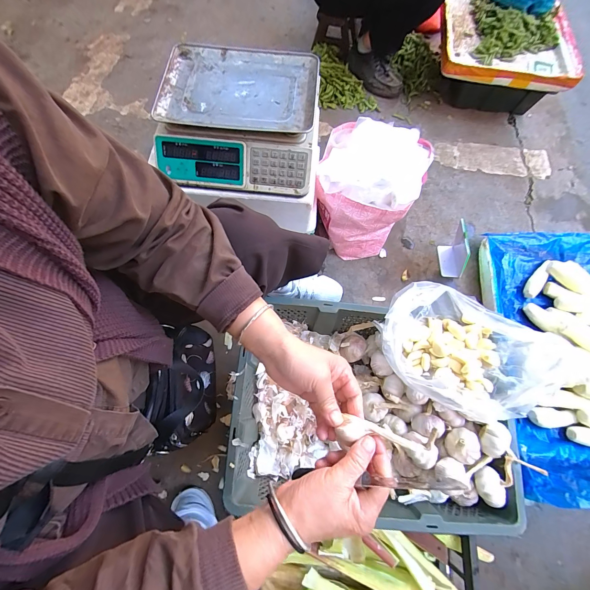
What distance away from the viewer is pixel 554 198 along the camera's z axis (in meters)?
1.042

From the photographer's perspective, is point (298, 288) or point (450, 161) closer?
point (298, 288)

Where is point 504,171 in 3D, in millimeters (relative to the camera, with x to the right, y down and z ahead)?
(786, -463, 1084)

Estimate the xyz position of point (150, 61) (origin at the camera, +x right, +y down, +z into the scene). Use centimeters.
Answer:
(-58.6, -94.8, 117.3)

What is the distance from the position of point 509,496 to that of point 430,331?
0.285m

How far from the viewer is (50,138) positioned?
19.4 cm

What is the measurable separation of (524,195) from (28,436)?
1380mm

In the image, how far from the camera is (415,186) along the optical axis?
71.8 cm

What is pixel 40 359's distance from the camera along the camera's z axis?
0.613ft

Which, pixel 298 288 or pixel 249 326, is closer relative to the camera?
pixel 249 326

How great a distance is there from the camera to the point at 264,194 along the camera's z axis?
64.4 centimetres

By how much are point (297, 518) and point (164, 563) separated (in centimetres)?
11.2

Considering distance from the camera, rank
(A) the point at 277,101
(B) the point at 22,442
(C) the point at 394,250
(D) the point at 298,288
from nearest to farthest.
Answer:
1. (B) the point at 22,442
2. (A) the point at 277,101
3. (D) the point at 298,288
4. (C) the point at 394,250

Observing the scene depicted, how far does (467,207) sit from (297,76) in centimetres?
72.3

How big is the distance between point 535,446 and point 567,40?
145.8cm

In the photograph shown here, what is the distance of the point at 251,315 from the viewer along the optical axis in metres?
0.325

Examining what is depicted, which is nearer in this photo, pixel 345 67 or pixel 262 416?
pixel 262 416

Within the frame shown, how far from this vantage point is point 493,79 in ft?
3.370

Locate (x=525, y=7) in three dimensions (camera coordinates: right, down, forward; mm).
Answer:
(855, -1064, 1069)

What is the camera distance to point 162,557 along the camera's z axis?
237 millimetres

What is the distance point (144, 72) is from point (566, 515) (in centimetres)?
195.7

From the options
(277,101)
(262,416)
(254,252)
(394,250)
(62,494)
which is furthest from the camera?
(394,250)

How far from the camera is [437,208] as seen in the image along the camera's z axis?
39.24 inches
